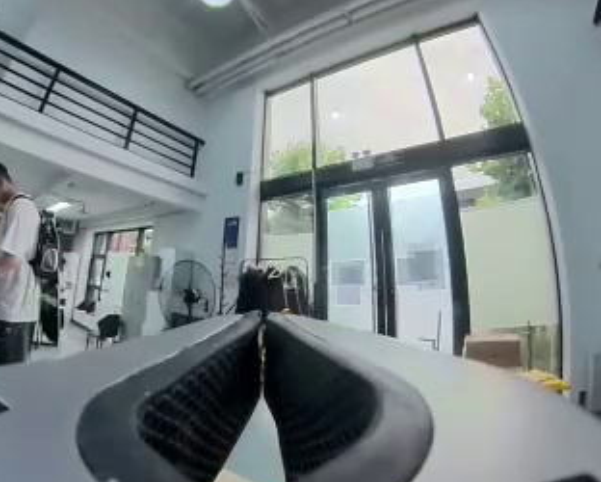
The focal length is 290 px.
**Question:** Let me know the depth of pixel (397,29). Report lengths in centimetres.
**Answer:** about 312 cm

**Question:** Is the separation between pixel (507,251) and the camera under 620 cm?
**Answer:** yep

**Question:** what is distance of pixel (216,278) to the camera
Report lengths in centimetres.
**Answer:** about 393 cm

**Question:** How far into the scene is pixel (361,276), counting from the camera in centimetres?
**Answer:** about 327 cm

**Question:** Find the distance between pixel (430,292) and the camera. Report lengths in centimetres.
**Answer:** about 289 cm

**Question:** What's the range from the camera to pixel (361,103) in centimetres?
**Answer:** about 355 cm

